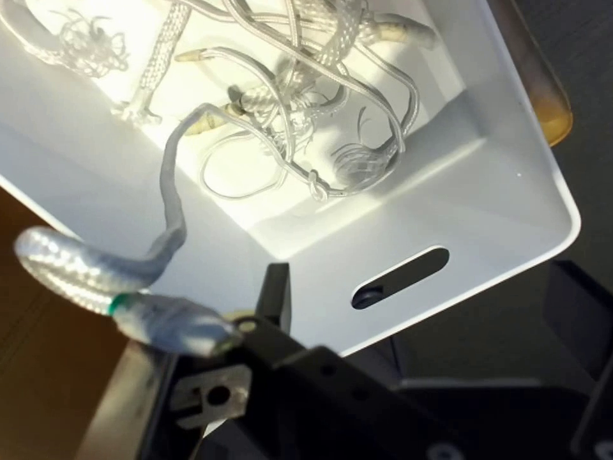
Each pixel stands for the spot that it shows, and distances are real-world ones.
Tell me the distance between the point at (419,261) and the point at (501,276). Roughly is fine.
approx. 81 millimetres

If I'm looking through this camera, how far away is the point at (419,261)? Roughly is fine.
approx. 412 millimetres

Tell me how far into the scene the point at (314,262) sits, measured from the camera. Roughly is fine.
approx. 495 millimetres

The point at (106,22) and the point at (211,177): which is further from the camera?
the point at (211,177)

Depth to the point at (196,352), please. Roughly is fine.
approx. 103 millimetres

